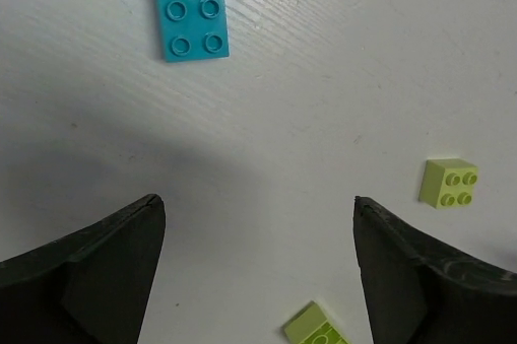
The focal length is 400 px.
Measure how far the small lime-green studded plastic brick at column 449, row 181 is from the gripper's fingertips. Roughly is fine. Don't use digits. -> Eighteen centimetres.
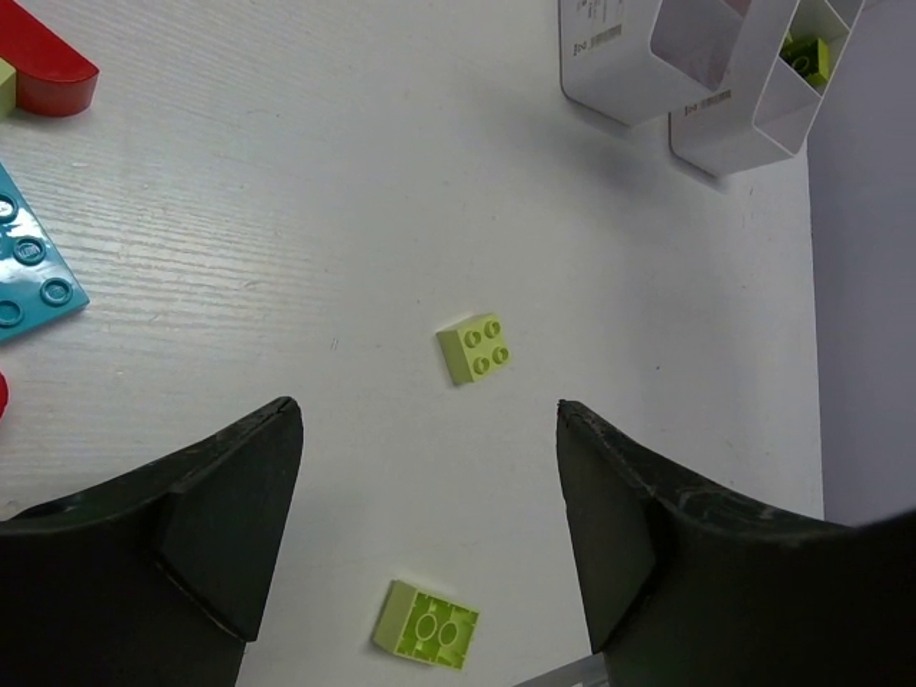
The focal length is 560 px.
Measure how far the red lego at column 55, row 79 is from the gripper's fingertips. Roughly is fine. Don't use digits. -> Eighteen centimetres.
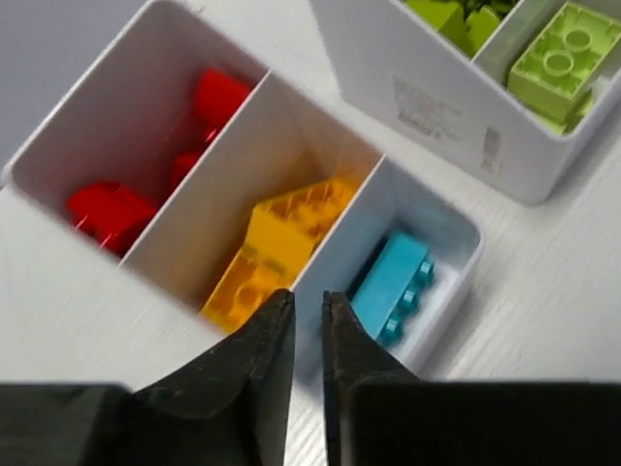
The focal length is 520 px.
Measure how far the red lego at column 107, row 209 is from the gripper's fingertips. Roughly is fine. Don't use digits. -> Ten centimetres.
